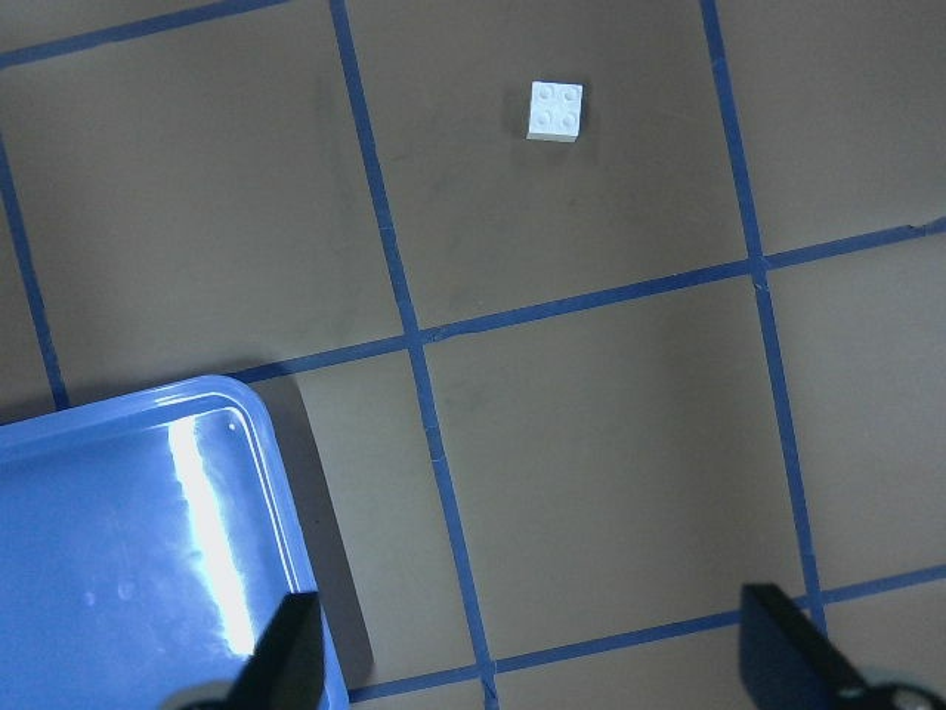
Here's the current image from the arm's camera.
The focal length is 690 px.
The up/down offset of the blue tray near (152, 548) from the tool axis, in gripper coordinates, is 0.111 metres down.
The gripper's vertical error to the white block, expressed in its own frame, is 0.185 metres up.
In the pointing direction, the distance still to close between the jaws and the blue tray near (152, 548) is 0.306 metres.
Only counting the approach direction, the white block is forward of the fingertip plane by 0.296 metres.
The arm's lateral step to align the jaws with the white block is 0.038 metres to the right.
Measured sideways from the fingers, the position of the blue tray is 0.237 metres to the left.
